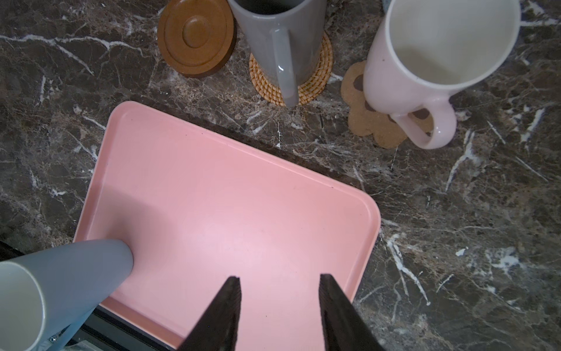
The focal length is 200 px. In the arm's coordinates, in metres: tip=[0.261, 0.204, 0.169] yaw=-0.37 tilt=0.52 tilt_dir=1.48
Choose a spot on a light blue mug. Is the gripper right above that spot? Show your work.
Light blue mug: pixel (55, 283)
Going straight down, the gripper lands at: (298, 220)
Gap right in the image ≈ -0.228 m
Gap up in the image ≈ -0.043 m
Image right, in the arm's axes = (cos(yaw), sin(yaw)) = (cos(-0.37), sin(-0.37)) = (0.932, -0.362)
Image up, in the arm's axes = (-sin(yaw), cos(yaw)) = (0.362, 0.932)
Move = gap right · image right + gap up · image up = -0.228 · (0.932, -0.362) + (-0.043) · (0.362, 0.932) = (-0.228, 0.042) m
Goal = tip + move = (0.261, 0.204) + (-0.228, 0.042) = (0.033, 0.246) m
Distance to move = √((-0.228)² + 0.042²) = 0.232 m
Lined up (within 0.02 m)? 0.232 ≥ 0.02, so no
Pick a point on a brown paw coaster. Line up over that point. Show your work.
Brown paw coaster: pixel (369, 122)
Going straight down, the gripper lands at: (298, 220)
Gap right in the image ≈ 0.085 m
Gap up in the image ≈ 0.112 m
Image right, in the arm's axes = (cos(yaw), sin(yaw)) = (cos(-0.37), sin(-0.37)) = (0.932, -0.362)
Image up, in the arm's axes = (-sin(yaw), cos(yaw)) = (0.362, 0.932)
Move = gap right · image right + gap up · image up = 0.085 · (0.932, -0.362) + 0.112 · (0.362, 0.932) = (0.120, 0.074) m
Goal = tip + move = (0.261, 0.204) + (0.120, 0.074) = (0.381, 0.278) m
Distance to move = √(0.120² + 0.074²) = 0.141 m
Lined up already (within 0.02 m)? 0.141 ≥ 0.02, so no
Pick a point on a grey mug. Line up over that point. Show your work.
Grey mug: pixel (281, 26)
Going straight down, the gripper lands at: (298, 220)
Gap right in the image ≈ -0.005 m
Gap up in the image ≈ 0.153 m
Image right, in the arm's axes = (cos(yaw), sin(yaw)) = (cos(-0.37), sin(-0.37)) = (0.932, -0.362)
Image up, in the arm's axes = (-sin(yaw), cos(yaw)) = (0.362, 0.932)
Move = gap right · image right + gap up · image up = -0.005 · (0.932, -0.362) + 0.153 · (0.362, 0.932) = (0.051, 0.144) m
Goal = tip + move = (0.261, 0.204) + (0.051, 0.144) = (0.312, 0.348) m
Distance to move = √(0.051² + 0.144²) = 0.153 m
Lined up already (within 0.02 m)? 0.153 ≥ 0.02, so no
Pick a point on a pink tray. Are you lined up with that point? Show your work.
Pink tray: pixel (215, 211)
Going straight down, the gripper lands at: (298, 220)
Gap right in the image ≈ -0.111 m
Gap up in the image ≈ 0.010 m
Image right, in the arm's axes = (cos(yaw), sin(yaw)) = (cos(-0.37), sin(-0.37)) = (0.932, -0.362)
Image up, in the arm's axes = (-sin(yaw), cos(yaw)) = (0.362, 0.932)
Move = gap right · image right + gap up · image up = -0.111 · (0.932, -0.362) + 0.010 · (0.362, 0.932) = (-0.100, 0.050) m
Goal = tip + move = (0.261, 0.204) + (-0.100, 0.050) = (0.161, 0.254) m
Distance to move = √((-0.100)² + 0.050²) = 0.112 m
Lined up (within 0.02 m)? 0.112 ≥ 0.02, so no
